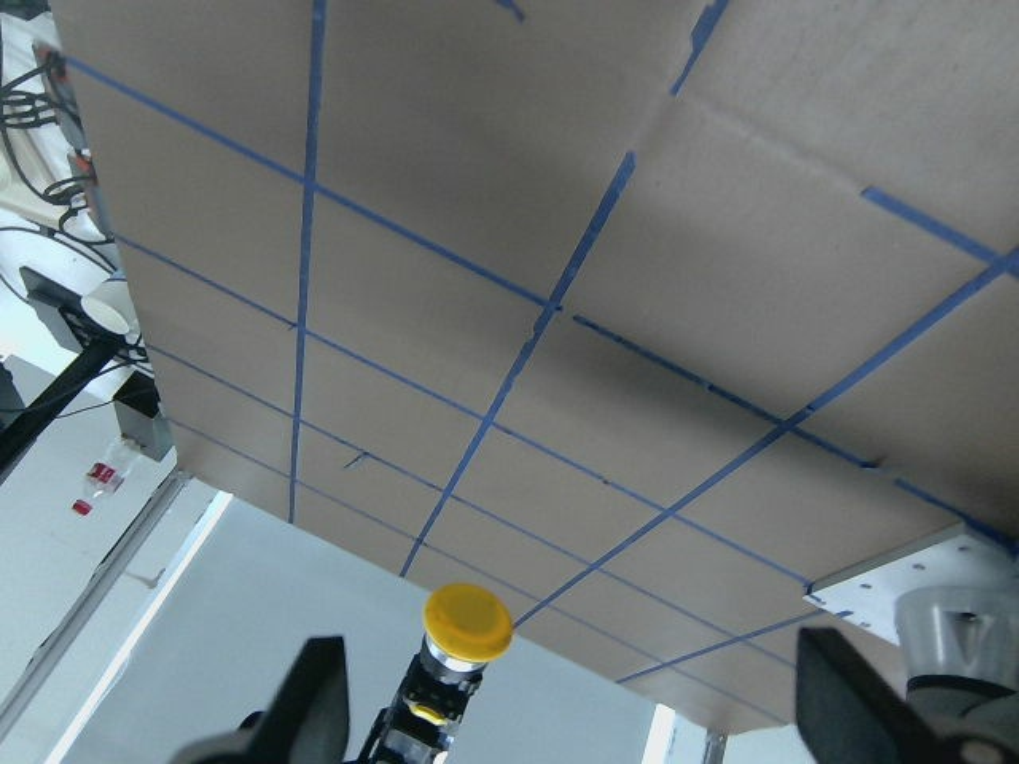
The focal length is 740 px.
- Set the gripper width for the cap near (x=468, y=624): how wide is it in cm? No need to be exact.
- approximately 5 cm
